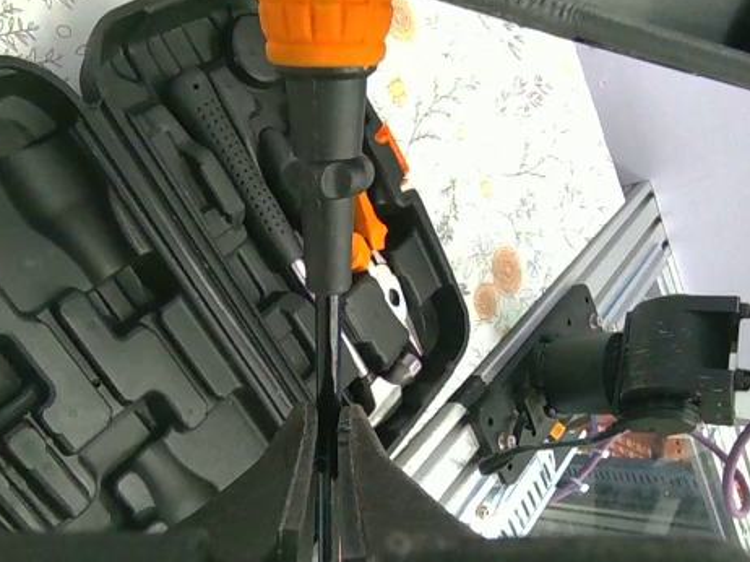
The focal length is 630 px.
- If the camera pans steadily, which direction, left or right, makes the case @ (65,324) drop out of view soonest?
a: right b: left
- a
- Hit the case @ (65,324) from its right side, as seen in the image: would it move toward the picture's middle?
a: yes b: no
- b
